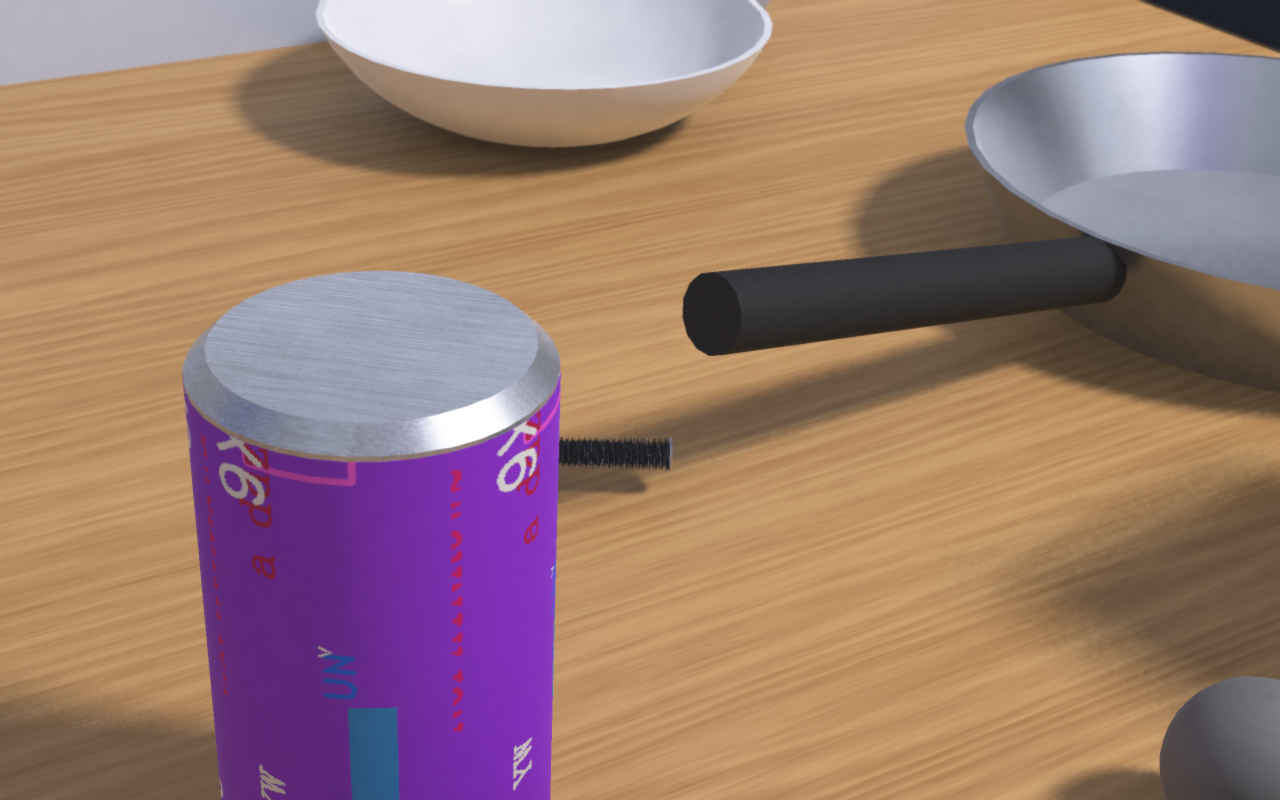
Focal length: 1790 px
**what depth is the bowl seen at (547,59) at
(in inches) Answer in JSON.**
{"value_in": 32.1}

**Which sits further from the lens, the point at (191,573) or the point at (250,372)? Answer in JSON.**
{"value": "point at (191,573)"}

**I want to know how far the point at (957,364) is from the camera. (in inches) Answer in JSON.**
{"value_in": 22.9}

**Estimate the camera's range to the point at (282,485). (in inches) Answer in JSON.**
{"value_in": 11.5}

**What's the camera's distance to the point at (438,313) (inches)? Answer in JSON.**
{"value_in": 12.8}

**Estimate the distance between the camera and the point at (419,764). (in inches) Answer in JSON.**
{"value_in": 12.6}

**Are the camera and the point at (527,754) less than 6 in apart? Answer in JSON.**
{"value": false}

